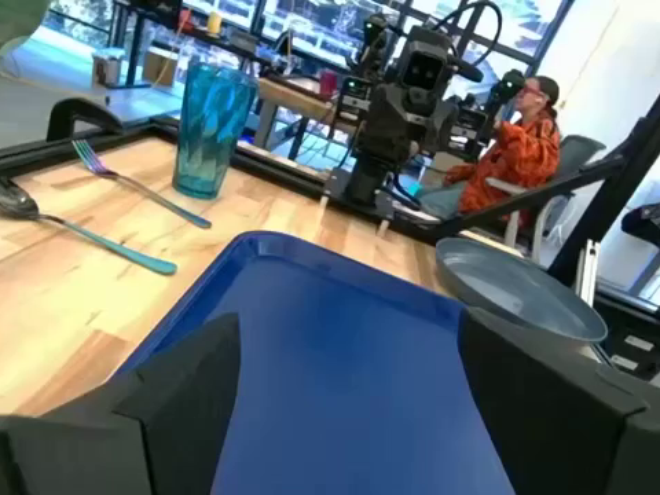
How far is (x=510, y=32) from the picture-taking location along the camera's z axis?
4.470 metres

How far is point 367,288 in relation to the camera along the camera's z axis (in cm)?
49.4

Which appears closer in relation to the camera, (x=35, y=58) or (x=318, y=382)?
(x=318, y=382)

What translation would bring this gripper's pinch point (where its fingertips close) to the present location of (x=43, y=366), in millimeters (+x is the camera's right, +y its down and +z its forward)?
(-181, 53, 153)

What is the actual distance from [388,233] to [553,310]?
0.271m

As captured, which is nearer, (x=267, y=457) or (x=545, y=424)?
(x=545, y=424)

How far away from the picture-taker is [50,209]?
16.54 inches

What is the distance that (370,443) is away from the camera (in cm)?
30.7

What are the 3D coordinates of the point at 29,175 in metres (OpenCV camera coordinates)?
(-0.326, -0.078, 0.465)

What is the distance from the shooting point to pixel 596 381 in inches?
2.71

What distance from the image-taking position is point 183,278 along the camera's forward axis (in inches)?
15.91

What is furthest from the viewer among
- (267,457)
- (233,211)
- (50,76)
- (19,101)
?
(50,76)

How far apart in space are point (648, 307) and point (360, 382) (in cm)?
72.8

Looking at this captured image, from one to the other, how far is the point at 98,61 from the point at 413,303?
4697 mm

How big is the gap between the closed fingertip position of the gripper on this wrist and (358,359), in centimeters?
28.8

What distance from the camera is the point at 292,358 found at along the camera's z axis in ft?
1.164

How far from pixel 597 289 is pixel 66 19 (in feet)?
17.561

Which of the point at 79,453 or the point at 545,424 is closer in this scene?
the point at 79,453

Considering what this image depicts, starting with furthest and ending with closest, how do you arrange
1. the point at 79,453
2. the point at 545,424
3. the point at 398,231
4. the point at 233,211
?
the point at 398,231 > the point at 233,211 > the point at 545,424 > the point at 79,453

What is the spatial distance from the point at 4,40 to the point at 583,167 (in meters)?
0.772

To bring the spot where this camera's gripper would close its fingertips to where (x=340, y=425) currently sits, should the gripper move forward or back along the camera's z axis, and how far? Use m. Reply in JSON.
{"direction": "forward", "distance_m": 0.202}

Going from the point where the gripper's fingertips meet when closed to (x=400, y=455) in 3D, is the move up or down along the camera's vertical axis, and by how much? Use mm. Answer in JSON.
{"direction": "down", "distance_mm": 124}

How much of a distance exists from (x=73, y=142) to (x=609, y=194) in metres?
0.793

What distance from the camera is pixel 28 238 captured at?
1.207 ft

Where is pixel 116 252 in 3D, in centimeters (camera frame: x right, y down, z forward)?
(-19.6, 0.5, 39.8)

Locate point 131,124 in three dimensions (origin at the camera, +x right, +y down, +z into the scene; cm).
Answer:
(-31.4, -19.5, 68.8)

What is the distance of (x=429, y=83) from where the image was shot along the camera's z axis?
577mm
